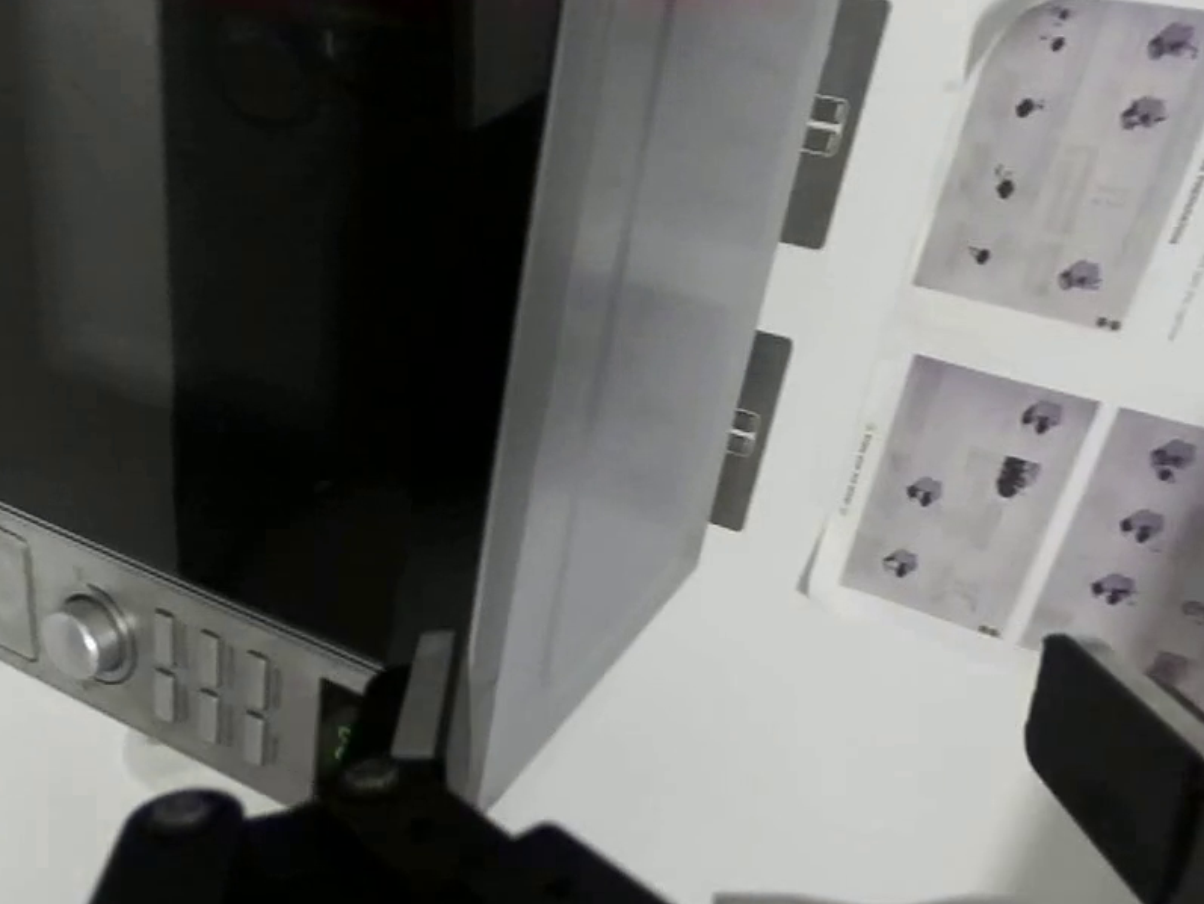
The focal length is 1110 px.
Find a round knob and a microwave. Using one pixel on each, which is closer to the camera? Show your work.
Round knob: pixel (89, 644), depth ~ 41.6 cm
Microwave: pixel (357, 233), depth ~ 31.4 cm
Depths: 31.4 < 41.6
Answer: microwave
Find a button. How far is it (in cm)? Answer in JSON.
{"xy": [257, 659], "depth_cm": 39.1}
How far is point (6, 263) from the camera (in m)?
0.383
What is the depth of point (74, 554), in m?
0.416
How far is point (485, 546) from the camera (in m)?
0.332
